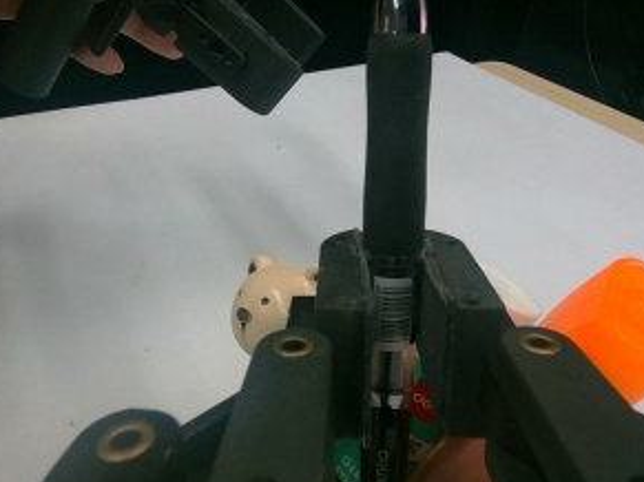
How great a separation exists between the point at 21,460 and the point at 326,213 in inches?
7.90

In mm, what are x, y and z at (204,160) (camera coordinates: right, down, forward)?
(-87, -60, 363)

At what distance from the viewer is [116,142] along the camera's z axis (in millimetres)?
383

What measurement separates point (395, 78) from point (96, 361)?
0.643 ft

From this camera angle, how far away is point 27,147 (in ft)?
1.230

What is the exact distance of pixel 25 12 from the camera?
0.209m

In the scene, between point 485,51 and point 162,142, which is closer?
point 162,142

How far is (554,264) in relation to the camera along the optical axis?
0.904ft

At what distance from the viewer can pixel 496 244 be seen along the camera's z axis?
0.951ft

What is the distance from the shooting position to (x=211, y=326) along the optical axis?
0.238 metres

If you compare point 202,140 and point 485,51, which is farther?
point 485,51

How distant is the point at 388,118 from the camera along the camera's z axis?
8.7 cm

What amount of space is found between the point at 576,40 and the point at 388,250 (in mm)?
1446

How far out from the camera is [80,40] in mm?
220

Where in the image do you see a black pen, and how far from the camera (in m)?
[395, 166], 0.089 m

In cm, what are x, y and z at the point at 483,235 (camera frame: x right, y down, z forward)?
(10.2, -0.3, 29.8)

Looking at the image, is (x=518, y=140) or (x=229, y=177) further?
(x=518, y=140)

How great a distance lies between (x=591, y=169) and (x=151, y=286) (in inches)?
12.99
